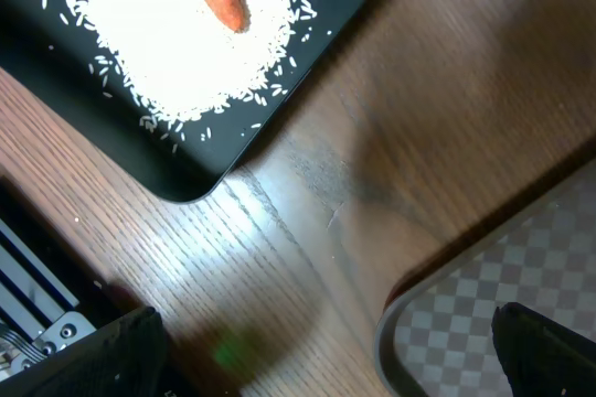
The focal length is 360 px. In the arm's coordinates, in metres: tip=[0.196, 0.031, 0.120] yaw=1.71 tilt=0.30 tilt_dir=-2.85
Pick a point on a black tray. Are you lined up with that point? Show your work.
Black tray: at (43, 50)
Spot straight below the gripper: (334, 219)
Offset right in the picture ≈ -0.180 m
Offset up in the picture ≈ 0.104 m
Picture right, in the arm's axes = (cos(yaw), sin(yaw)) = (cos(1.71), sin(1.71)) = (-0.139, 0.990)
Picture up, in the arm's axes = (-sin(yaw), cos(yaw)) = (-0.990, -0.139)
Move = offset right * picture right + offset up * picture up = -0.180 * (-0.139, 0.990) + 0.104 * (-0.990, -0.139) = (-0.078, -0.193) m
New position = tip + move = (0.196, 0.031) + (-0.078, -0.193) = (0.118, -0.162) m
Distance to move = sqrt((-0.078)^2 + (-0.193)^2) = 0.208 m
Lined up (within 0.02 m)? 0.208 >= 0.02, so no
